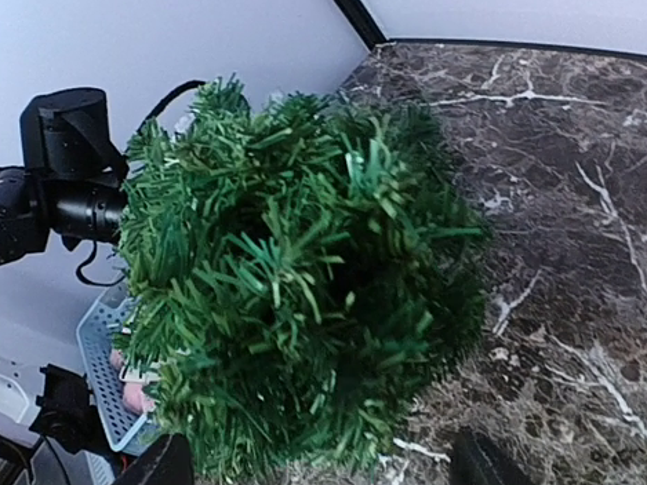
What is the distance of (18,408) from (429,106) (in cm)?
63.5

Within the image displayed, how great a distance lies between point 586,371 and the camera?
315 mm

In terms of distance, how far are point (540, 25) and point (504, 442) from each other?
1.693ft

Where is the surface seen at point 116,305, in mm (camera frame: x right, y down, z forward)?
(-318, 99, 677)

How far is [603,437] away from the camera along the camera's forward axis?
0.28m

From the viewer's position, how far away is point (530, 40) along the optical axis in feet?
1.89

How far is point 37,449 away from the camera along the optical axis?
68.5 cm

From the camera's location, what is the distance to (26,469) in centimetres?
66.7

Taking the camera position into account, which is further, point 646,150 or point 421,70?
point 421,70

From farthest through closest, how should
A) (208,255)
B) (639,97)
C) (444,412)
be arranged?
(639,97) > (444,412) > (208,255)

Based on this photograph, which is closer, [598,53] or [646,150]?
[646,150]

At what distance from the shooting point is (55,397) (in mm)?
470

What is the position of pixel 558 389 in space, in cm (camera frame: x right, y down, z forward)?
(17.9, 11.4, 32.1)

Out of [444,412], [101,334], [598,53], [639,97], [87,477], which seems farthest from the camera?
[101,334]

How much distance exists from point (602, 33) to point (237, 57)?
1.764 feet

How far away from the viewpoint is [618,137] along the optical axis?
15.85 inches

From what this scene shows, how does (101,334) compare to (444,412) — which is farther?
(101,334)

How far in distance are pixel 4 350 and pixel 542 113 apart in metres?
0.83

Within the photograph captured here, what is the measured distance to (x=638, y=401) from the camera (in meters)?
0.28

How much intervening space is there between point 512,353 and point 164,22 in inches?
24.70

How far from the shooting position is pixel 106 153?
0.34 metres

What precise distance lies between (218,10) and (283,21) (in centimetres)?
11.8

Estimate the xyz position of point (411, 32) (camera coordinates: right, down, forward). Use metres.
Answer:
(0.155, -0.366, 0.761)
